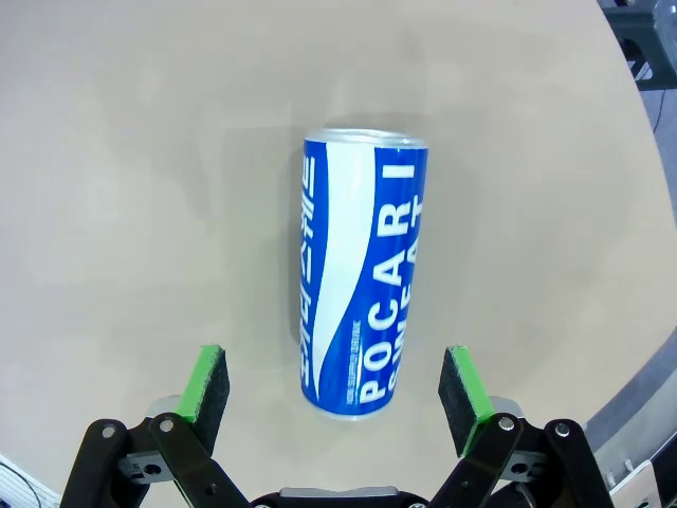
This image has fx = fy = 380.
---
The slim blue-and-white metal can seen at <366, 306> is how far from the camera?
about 15.6cm
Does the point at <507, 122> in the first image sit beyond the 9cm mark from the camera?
yes
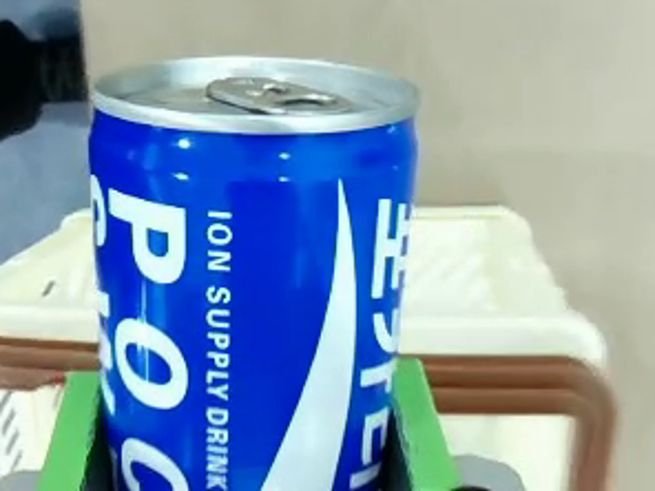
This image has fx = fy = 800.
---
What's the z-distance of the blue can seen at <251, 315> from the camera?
about 10.8cm
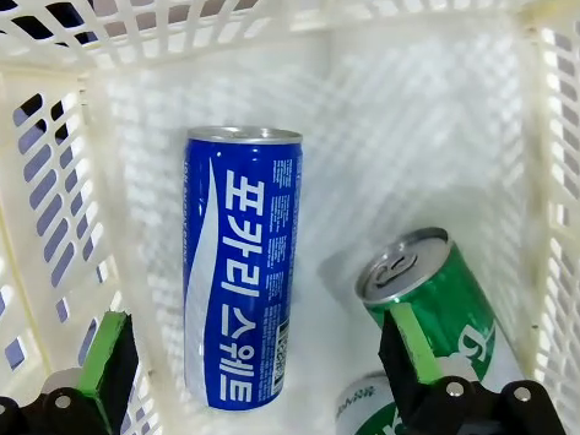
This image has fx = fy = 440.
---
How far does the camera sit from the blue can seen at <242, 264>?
about 18.1cm
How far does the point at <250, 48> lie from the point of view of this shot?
about 20.2cm
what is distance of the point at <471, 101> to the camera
about 20.6cm
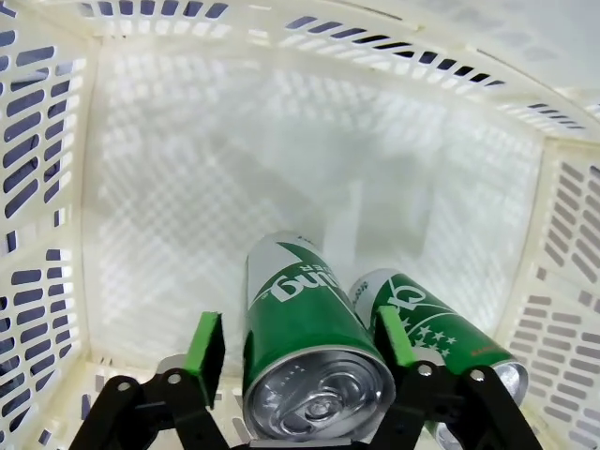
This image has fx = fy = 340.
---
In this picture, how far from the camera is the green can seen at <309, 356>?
about 10.0cm
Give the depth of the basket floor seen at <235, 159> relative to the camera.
about 20.5cm
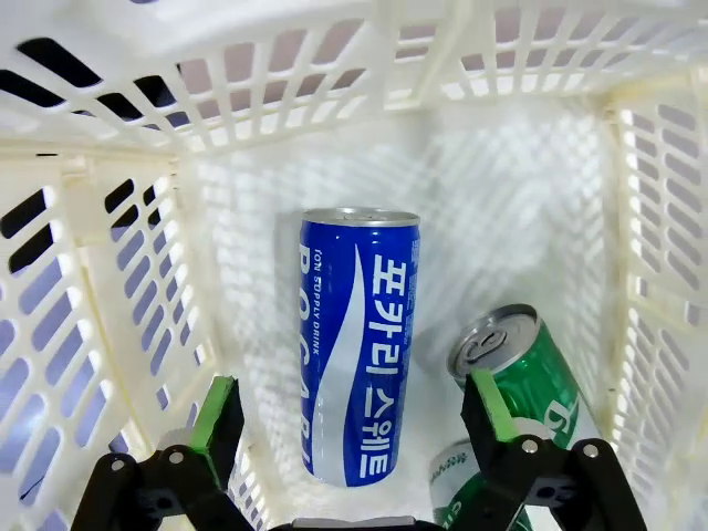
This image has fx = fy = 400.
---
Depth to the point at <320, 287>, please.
about 15.1cm
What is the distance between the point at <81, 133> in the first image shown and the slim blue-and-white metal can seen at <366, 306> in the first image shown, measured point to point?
about 16.3cm
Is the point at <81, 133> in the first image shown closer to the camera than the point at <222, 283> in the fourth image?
yes
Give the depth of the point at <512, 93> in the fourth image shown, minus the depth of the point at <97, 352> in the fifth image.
4.4cm
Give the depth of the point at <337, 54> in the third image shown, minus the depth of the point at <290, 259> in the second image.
9.6cm
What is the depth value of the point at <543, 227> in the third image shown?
about 21.8cm
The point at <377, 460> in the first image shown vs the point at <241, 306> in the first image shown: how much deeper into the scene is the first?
about 6.9cm
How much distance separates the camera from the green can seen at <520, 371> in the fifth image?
about 16.5cm
